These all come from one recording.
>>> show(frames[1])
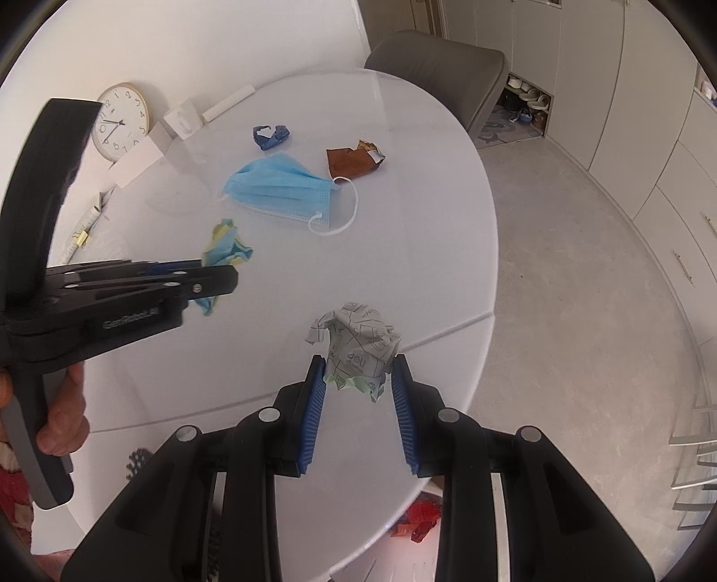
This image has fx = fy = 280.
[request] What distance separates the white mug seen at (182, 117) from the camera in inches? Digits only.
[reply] 19.2
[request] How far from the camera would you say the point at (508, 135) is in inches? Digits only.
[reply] 52.8
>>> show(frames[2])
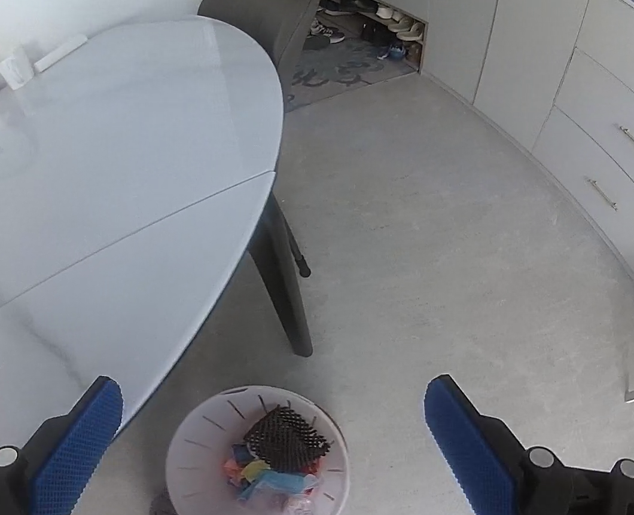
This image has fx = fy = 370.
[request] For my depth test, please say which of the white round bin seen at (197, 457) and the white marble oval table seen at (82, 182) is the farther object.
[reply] white round bin
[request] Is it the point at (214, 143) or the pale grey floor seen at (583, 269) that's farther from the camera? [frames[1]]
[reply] pale grey floor seen at (583, 269)
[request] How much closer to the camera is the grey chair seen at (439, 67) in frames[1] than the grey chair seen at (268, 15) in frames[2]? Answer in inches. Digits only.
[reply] 9.7
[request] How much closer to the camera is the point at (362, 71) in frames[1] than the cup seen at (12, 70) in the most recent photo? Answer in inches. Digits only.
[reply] 3.8
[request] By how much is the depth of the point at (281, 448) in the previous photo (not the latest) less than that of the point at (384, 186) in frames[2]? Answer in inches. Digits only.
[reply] 52.5
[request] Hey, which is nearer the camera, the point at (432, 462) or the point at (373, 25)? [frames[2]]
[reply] point at (432, 462)
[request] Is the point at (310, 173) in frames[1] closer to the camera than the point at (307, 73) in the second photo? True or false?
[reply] True.
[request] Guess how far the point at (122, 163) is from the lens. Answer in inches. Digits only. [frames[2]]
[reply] 16.7
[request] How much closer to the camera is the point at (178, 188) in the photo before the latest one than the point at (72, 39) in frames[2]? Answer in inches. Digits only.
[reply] 10.4
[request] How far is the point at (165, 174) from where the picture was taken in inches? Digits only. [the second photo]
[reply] 16.1
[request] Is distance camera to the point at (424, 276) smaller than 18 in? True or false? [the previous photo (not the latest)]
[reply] True.
